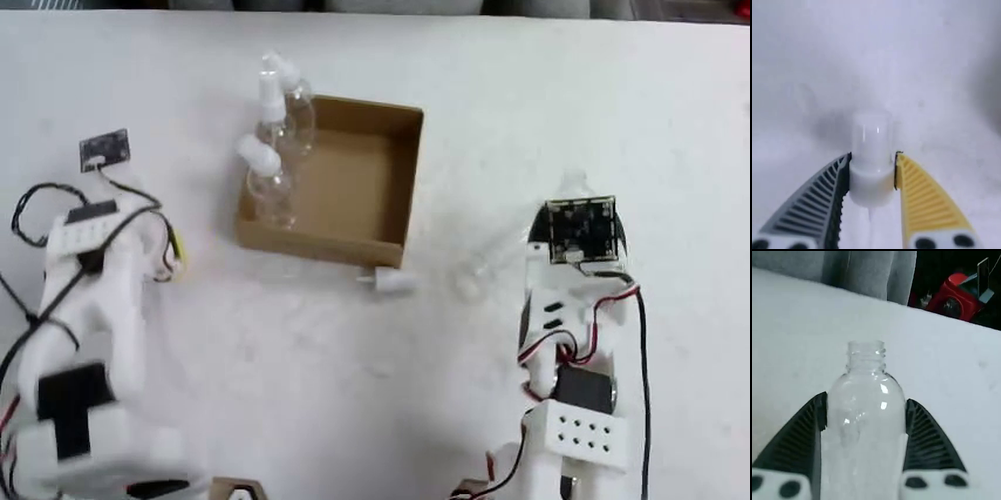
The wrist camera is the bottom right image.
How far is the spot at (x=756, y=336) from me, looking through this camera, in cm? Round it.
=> 31 centimetres
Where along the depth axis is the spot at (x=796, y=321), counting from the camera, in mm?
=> 361 millimetres
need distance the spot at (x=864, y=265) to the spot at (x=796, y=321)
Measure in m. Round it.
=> 0.19 metres
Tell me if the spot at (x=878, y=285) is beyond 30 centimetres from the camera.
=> yes
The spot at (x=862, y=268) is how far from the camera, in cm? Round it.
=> 46 centimetres
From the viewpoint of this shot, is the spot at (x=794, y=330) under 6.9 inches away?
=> no
